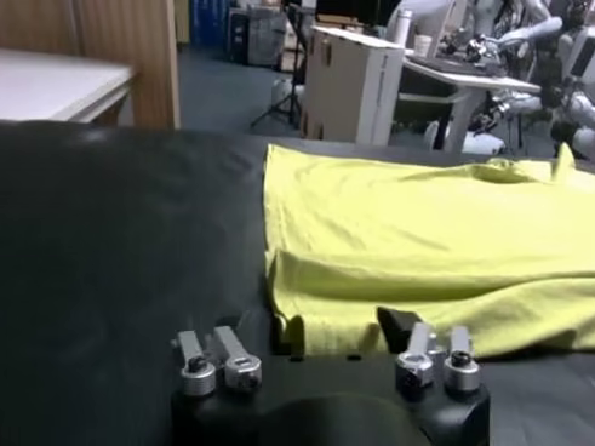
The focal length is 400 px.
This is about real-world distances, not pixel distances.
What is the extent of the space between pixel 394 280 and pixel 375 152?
0.34 m

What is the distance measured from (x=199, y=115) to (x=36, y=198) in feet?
10.60

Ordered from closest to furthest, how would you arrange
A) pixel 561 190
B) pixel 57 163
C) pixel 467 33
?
pixel 57 163 < pixel 561 190 < pixel 467 33

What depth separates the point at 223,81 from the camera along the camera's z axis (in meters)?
4.67

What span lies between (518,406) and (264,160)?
381mm

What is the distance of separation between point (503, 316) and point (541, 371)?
39mm

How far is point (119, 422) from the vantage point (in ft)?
0.63

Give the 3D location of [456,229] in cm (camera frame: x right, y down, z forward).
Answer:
(16.2, 0.7, 40.2)

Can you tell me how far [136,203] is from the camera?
0.38 m

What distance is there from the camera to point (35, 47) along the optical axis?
119.5 cm

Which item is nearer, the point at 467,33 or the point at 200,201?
the point at 200,201

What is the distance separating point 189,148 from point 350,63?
0.90 metres

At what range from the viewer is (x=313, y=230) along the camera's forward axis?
1.206ft

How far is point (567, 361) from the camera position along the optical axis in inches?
10.07

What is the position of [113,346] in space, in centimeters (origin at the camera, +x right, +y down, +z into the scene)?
(-10.7, 7.1, 23.1)

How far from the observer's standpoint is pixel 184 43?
6758 millimetres

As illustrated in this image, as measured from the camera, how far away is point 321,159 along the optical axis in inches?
20.70

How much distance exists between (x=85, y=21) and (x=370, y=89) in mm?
864

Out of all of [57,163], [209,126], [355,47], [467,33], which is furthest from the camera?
[209,126]

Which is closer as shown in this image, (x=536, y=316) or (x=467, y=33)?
(x=536, y=316)

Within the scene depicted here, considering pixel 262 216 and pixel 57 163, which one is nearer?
pixel 262 216

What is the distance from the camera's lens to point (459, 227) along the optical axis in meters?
0.41

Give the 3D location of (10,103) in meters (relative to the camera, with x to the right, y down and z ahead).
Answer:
(-0.462, -0.192, 0.640)
